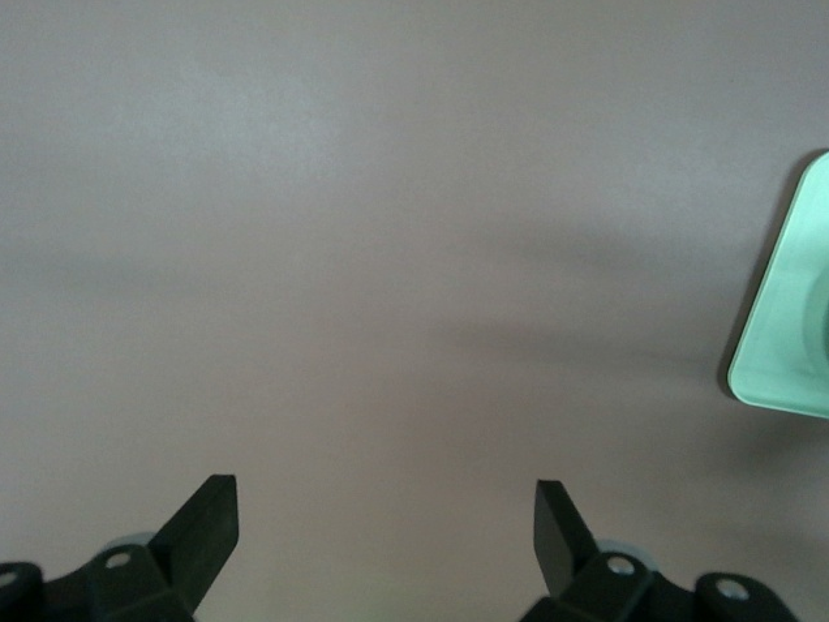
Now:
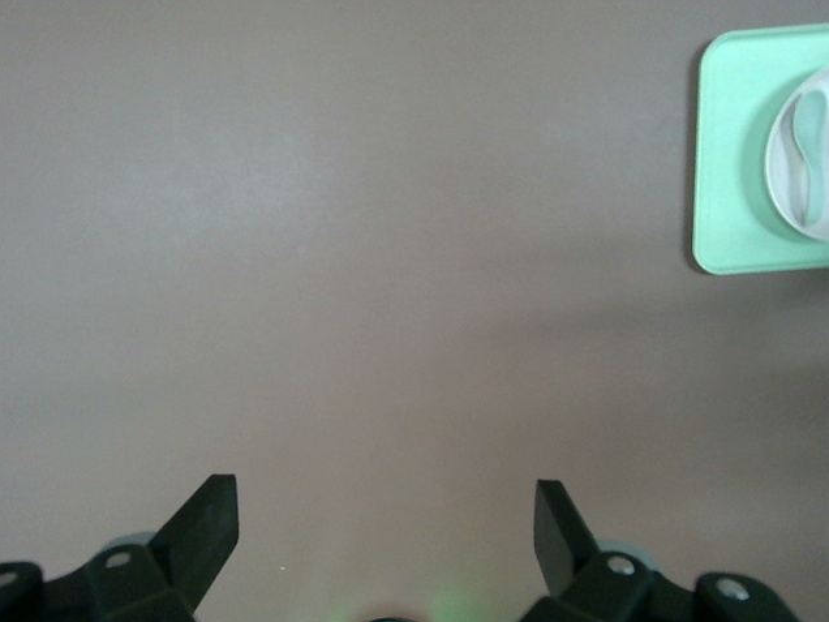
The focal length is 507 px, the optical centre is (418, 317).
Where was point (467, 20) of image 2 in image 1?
[561, 47]
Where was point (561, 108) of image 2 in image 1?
[636, 179]
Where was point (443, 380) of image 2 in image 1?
[421, 438]
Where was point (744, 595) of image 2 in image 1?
on the gripper
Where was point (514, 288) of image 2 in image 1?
[525, 361]
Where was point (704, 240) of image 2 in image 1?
[744, 364]
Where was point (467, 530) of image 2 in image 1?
[403, 594]
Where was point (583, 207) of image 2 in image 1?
[626, 294]
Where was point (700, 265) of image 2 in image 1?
[731, 388]
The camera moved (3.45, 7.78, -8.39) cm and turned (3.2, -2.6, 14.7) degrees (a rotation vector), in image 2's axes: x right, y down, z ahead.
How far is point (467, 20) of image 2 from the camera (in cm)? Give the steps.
In image 1: (561, 47)
Lens distortion: small
Corrected for the turn = (561, 47) rotated by (-3.2, 2.6, -14.7) degrees = (513, 50)
Disparity in x = 513 - 467 = 46 px
Pixels from centre = 513 - 418 = 95 px
Depth = (focal length * move right - pixels from centre * move ahead) / disparity = (507 * 3.45 - 95 * (-8.39)) / 46 = (1749.15 - (-797.05)) / 46 = 2546.2 / 46 = 55.4 cm
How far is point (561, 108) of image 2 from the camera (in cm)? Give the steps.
In image 1: (636, 179)
Lens distortion: small
Corrected for the turn = (636, 179) rotated by (-3.2, 2.6, -14.7) degrees = (621, 153)
Disparity in x = 621 - 561 = 60 px
Pixels from centre = 621 - 418 = 203 px
Depth = (focal length * move right - pixels from centre * move ahead) / disparity = (507 * 3.45 - 203 * (-8.39)) / 60 = (1749.15 - (-1703.17)) / 60 = 3452.32 / 60 = 57.5 cm
